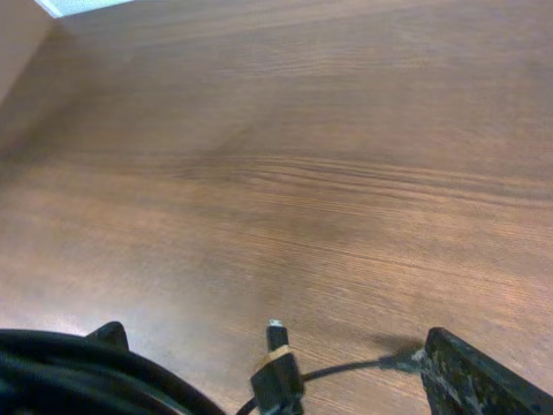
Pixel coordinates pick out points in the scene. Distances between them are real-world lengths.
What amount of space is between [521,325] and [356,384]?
0.141 metres

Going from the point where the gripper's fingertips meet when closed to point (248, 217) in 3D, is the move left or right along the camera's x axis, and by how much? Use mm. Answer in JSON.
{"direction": "left", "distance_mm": 34}

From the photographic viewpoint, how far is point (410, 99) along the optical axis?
42.3 cm

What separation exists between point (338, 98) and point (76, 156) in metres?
0.470

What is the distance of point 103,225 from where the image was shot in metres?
0.547

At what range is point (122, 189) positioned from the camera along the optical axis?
22.16 inches

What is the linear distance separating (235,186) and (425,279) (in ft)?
0.820

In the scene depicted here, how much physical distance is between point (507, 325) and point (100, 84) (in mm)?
759

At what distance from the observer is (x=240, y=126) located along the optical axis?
0.518 m

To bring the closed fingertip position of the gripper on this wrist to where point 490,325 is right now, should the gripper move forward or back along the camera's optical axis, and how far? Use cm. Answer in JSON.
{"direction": "forward", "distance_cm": 20.5}

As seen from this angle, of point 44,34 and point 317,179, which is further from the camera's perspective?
point 44,34

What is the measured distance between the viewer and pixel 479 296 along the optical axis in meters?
0.312

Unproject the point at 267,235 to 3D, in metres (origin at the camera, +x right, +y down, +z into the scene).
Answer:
(-0.010, 0.032, 0.423)

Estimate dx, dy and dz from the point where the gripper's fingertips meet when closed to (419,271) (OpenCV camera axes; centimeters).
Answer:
(13.1, 2.4, 24.5)

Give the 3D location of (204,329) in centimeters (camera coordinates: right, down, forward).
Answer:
(-7.8, 13.2, 40.6)

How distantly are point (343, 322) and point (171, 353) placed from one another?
0.645 feet

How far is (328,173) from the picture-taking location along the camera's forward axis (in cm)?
42.5

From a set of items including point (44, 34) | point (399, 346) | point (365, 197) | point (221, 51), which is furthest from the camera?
point (44, 34)

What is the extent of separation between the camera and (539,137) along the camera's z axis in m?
0.346

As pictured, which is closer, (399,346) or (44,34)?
(399,346)

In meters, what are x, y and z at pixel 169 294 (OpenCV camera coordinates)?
(-0.126, 0.103, 0.445)

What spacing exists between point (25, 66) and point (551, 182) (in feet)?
3.549

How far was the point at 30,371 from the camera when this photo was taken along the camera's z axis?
0.214 feet

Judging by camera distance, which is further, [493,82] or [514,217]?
[493,82]

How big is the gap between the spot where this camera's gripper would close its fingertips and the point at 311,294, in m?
0.285

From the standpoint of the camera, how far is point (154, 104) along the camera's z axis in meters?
0.624

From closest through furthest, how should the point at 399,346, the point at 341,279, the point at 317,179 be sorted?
the point at 399,346 < the point at 341,279 < the point at 317,179
